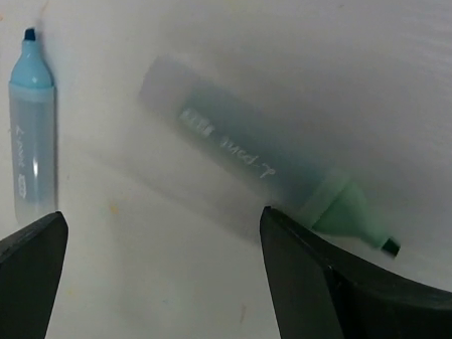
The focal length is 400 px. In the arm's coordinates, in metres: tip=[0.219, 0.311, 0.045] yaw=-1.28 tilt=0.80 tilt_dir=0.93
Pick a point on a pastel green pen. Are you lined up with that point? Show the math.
Pastel green pen: at (317, 195)
Where the gripper would land if lowered straight down: (190, 203)
Gap right in the picture ≈ 0.051 m
Gap up in the picture ≈ 0.012 m
Picture right, in the arm's axes = (cos(yaw), sin(yaw)) = (cos(-1.28), sin(-1.28)) = (0.287, -0.958)
Picture up, in the arm's axes = (-sin(yaw), cos(yaw)) = (0.958, 0.287)
Move = gap right × picture right + gap up × picture up = 0.051 × (0.287, -0.958) + 0.012 × (0.958, 0.287) = (0.026, -0.045) m
Goal = tip + move = (0.219, 0.311) + (0.026, -0.045) = (0.245, 0.266) m
Distance to move = √(0.026² + (-0.045)²) = 0.052 m
Lined up (within 0.02 m)? 0.052 ≥ 0.02, so no
